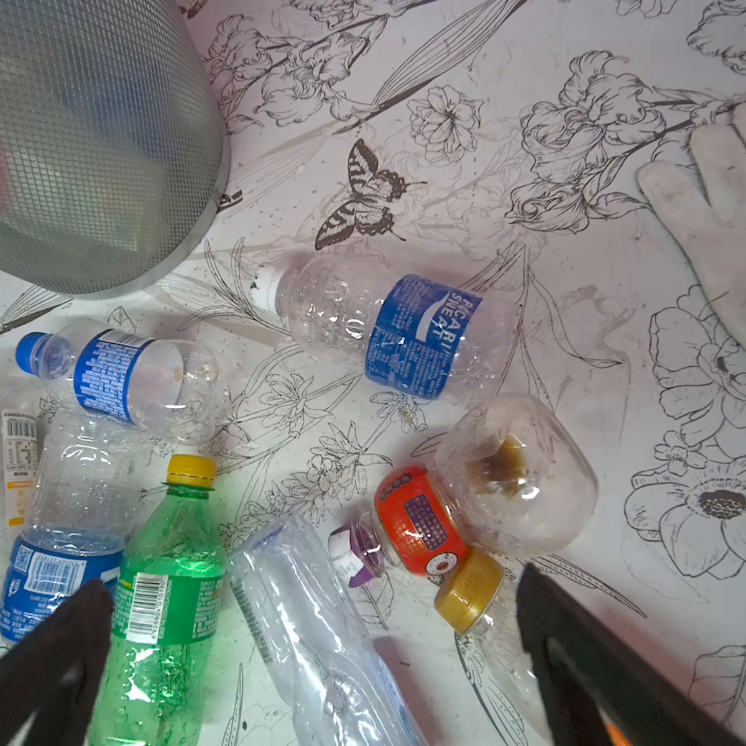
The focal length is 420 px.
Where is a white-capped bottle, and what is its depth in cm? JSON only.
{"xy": [422, 332], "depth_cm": 22.9}
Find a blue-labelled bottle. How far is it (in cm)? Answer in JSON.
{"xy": [136, 379], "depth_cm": 25.8}
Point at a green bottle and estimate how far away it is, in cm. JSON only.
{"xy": [148, 705], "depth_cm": 21.8}
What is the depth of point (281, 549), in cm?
23.3
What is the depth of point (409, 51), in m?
0.342
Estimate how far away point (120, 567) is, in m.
0.245
